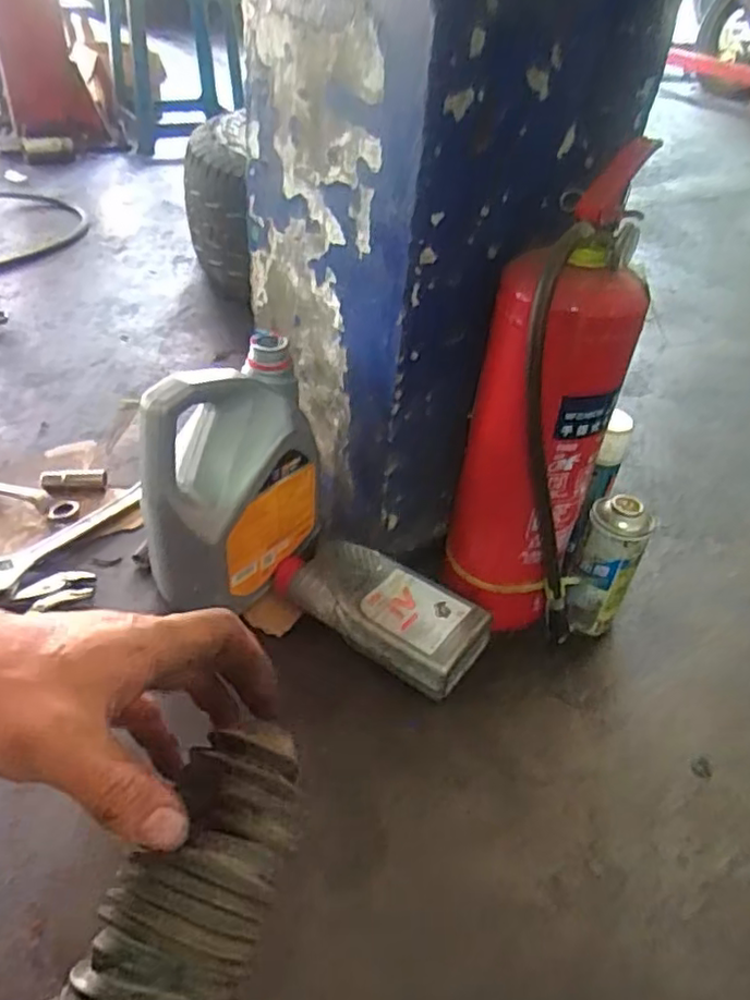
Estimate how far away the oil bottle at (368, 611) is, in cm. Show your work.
Edge pixels: (290, 556), (467, 673)
Real size ≈ 23.1 cm
Size in the image = √((467 - 290)² + (673 - 556)²) = 212 px
Focal length ≈ 700 px
Distance from the camera = focal length · real size / size in the image = 700 · 23.1 / 212 = 76.3 cm
